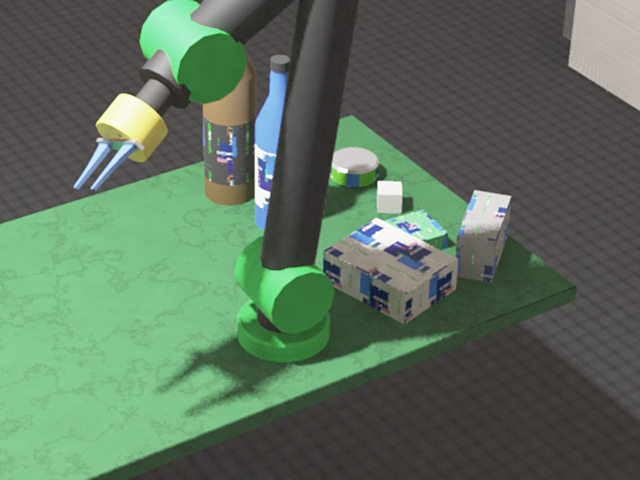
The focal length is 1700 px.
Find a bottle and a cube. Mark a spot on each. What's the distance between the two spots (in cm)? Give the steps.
Bottle: pixel (231, 144), depth ≈ 279.6 cm
Cube: pixel (389, 197), depth ≈ 283.5 cm
Difference across the image ≈ 27.5 cm
Depth difference = 283.5 - 279.6 = 3.9 cm
Straight-line distance = sqrt(difference across the image^2 + depth difference^2) = sqrt(27.5^2 + 3.9^2) = 27.8 cm
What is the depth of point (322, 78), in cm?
230.5
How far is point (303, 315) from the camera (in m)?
2.485
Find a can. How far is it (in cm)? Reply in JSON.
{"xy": [354, 167], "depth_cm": 290.6}
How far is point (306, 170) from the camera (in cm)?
237.4
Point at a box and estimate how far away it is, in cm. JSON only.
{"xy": [482, 236], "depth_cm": 266.1}
